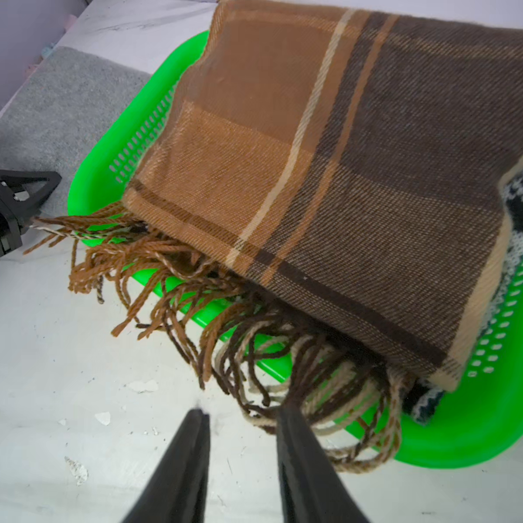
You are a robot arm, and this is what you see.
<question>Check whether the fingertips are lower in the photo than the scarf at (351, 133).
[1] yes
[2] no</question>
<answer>[1]</answer>
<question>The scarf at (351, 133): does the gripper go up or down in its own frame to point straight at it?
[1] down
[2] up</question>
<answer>[2]</answer>
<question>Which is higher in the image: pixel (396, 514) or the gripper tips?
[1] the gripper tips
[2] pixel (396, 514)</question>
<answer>[1]</answer>
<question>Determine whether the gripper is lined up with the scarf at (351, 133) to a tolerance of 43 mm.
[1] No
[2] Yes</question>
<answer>[1]</answer>
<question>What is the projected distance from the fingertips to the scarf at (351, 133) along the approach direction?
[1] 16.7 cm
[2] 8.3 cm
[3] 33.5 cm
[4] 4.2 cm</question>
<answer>[1]</answer>
